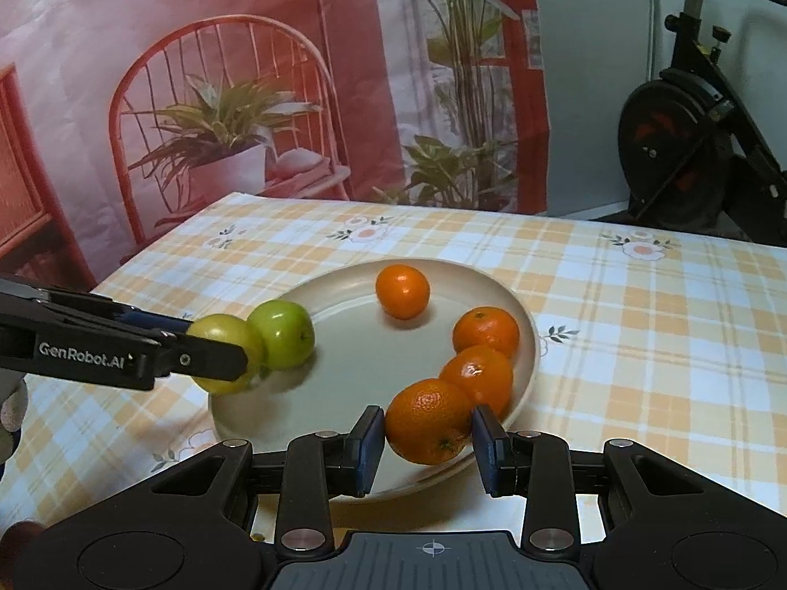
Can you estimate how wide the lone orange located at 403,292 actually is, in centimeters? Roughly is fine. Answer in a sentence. Measured across, the lone orange located at 403,292 comes to 4 cm.
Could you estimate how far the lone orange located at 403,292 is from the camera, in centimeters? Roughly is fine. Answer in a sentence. The distance from the camera to the lone orange located at 403,292 is 28 cm.
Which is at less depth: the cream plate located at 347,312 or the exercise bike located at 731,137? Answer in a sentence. The nearer to the camera, of the cream plate located at 347,312 and the exercise bike located at 731,137, is the cream plate.
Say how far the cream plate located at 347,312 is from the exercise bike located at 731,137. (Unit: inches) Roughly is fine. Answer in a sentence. The cream plate located at 347,312 and the exercise bike located at 731,137 sit about 44 in from each other.
